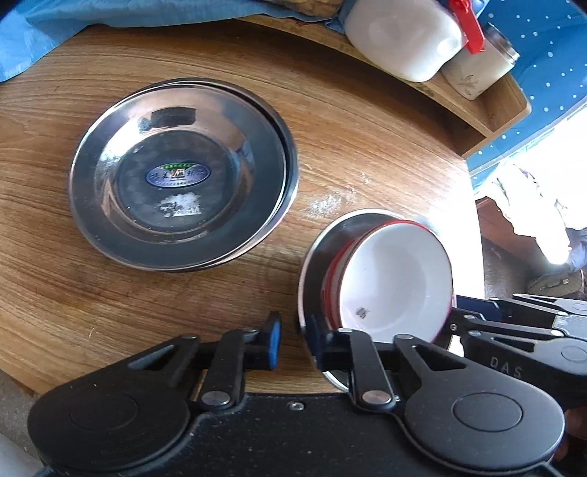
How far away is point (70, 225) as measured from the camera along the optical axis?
6.07 inches

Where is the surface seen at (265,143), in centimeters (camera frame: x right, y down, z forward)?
(-2.3, -8.1, 19.5)

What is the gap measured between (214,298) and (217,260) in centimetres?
3.6

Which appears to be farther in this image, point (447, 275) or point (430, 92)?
point (430, 92)

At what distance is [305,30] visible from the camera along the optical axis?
20.8 cm

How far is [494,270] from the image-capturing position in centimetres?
136.5

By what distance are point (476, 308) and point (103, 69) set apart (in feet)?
1.384

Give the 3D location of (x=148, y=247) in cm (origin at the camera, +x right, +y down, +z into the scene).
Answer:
(-9.0, -0.2, 14.9)

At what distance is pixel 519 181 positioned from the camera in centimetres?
90.5

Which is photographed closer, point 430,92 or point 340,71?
point 430,92

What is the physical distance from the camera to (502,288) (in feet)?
4.449

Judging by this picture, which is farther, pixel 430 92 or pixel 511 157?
pixel 511 157

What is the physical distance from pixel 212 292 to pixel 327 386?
10.7 cm

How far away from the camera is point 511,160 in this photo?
1.278ft

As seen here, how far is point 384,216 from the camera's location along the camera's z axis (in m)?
0.155

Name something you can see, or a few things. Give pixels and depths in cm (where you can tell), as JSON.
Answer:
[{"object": "steel plate", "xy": [312, 257]}, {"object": "red-rimmed white bowls", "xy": [396, 278], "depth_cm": 16.8}, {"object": "stacked steel plates", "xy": [109, 228], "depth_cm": 14.3}]

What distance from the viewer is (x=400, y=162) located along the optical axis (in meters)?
0.277

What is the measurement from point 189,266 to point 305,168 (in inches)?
5.31
